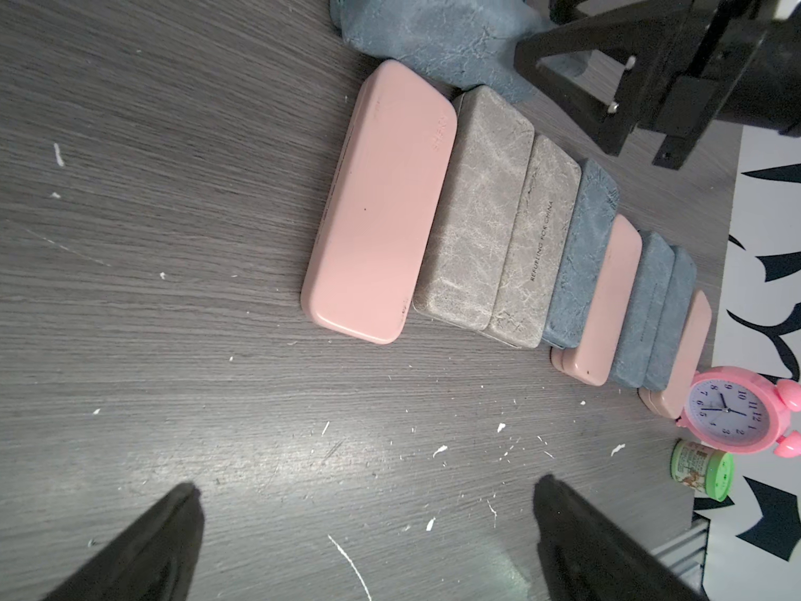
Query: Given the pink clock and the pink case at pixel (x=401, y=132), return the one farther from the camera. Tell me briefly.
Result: The pink clock is the farther one.
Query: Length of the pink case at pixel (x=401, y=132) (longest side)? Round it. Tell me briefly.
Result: I make the pink case at pixel (x=401, y=132) about 0.16 m.
